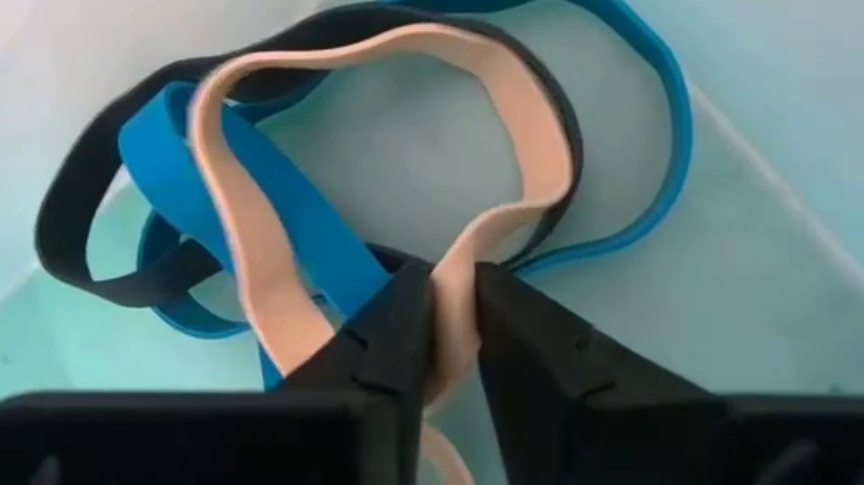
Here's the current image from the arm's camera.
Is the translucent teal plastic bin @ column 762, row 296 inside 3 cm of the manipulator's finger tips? no
